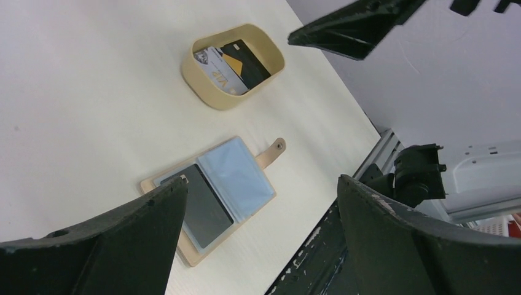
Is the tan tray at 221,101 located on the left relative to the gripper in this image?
Yes

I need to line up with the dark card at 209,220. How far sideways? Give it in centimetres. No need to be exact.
Roughly 6 cm left for the dark card at 209,220.

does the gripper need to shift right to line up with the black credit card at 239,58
No

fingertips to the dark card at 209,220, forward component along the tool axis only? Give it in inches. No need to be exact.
2 in or so.

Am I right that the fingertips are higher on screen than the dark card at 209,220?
Yes.

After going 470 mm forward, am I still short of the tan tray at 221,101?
No

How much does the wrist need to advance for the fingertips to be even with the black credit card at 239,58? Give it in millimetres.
That'd be 316 mm.

